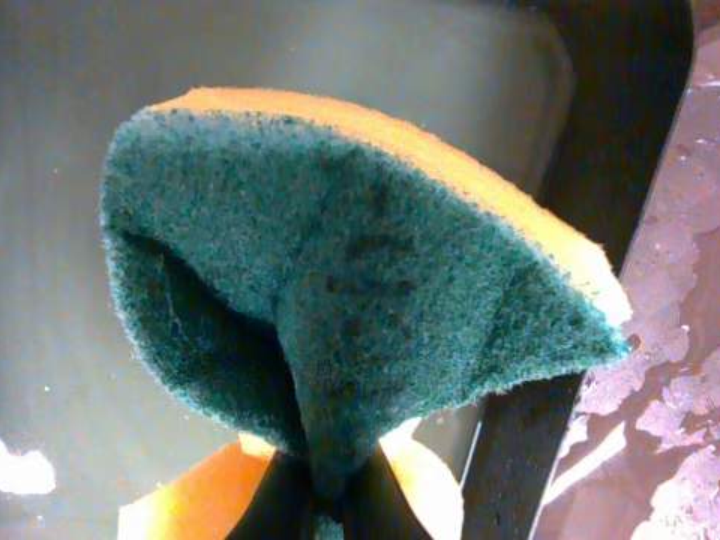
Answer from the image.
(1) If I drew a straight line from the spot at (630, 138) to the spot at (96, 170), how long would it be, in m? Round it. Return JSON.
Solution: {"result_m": 0.14}
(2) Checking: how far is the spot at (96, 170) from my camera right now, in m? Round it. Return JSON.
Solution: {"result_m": 0.14}
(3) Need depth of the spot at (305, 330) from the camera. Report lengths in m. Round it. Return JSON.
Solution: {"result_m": 0.07}
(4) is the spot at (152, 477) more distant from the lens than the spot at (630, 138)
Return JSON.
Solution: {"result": true}
